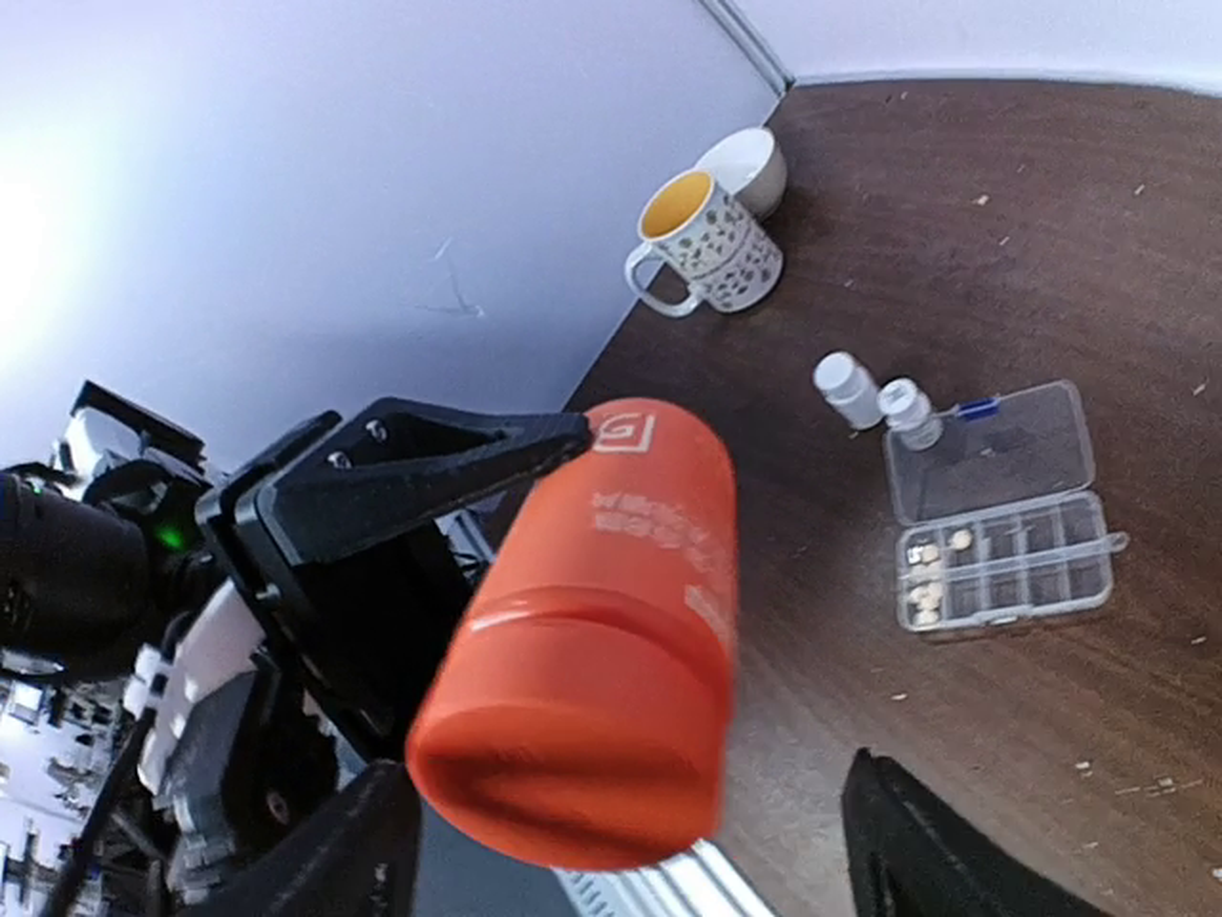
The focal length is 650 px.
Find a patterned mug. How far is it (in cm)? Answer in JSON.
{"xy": [694, 228], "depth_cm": 52.6}
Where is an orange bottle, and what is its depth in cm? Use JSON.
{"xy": [566, 744], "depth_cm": 8.4}
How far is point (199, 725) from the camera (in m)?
0.11
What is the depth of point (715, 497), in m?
0.14
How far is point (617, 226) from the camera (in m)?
0.77
